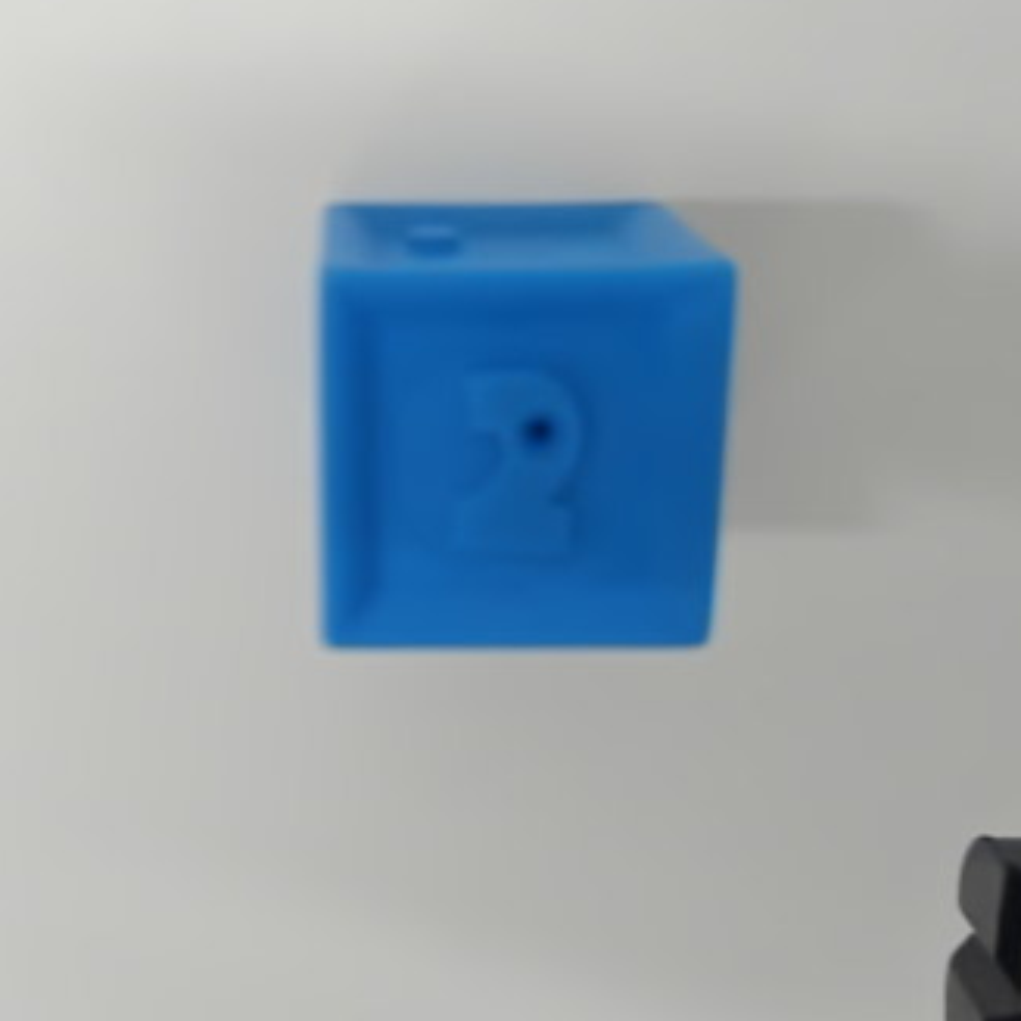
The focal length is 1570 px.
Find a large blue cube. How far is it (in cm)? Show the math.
Position in the image: (530, 356)
Opposite edges: (325, 424), (723, 424)
Apparent span = 723 - 325 = 398 px
Physical span ≈ 5.2 cm
Distance = focal length · physical span / apparent span = 1570 · 5.2 / 398 = 20.5 cm
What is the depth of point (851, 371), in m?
0.26
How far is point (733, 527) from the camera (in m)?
0.27
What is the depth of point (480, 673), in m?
0.27
